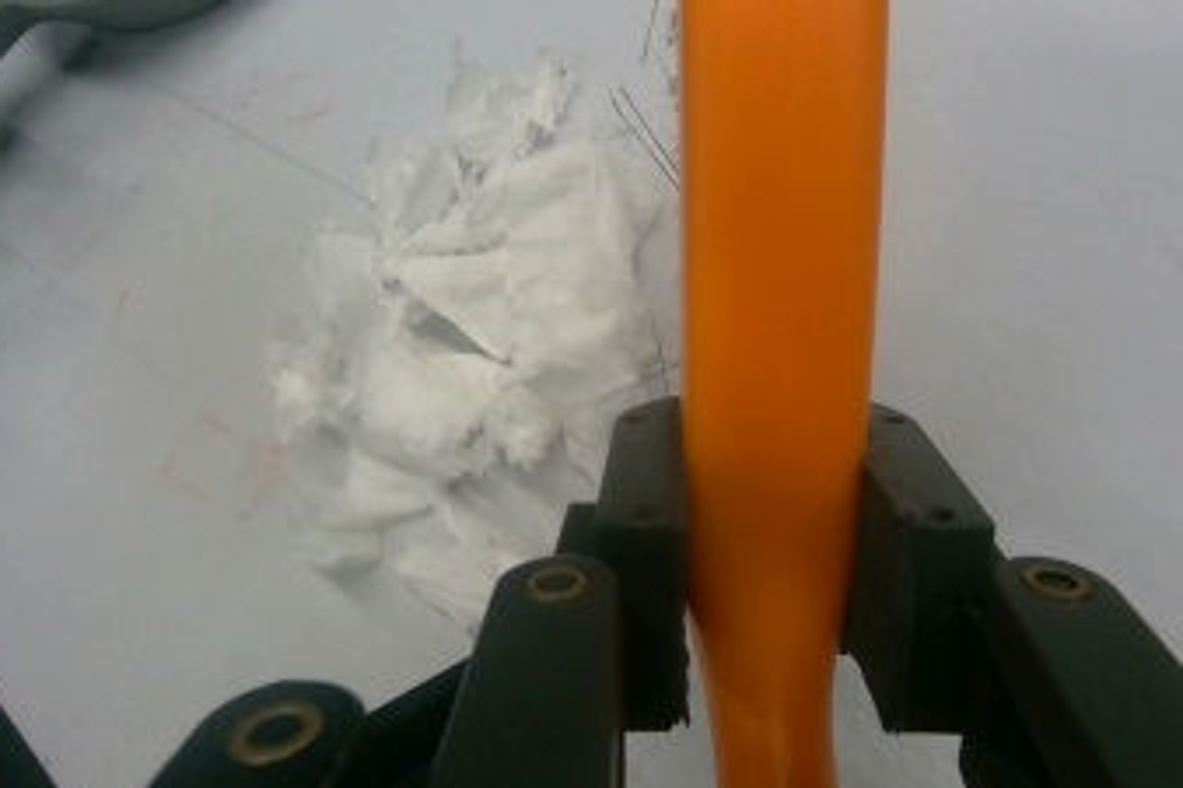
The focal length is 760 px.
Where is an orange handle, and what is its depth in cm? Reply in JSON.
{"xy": [782, 57], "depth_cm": 7.8}
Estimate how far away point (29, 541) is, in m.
0.257
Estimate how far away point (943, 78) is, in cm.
21.8
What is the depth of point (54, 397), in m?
0.278
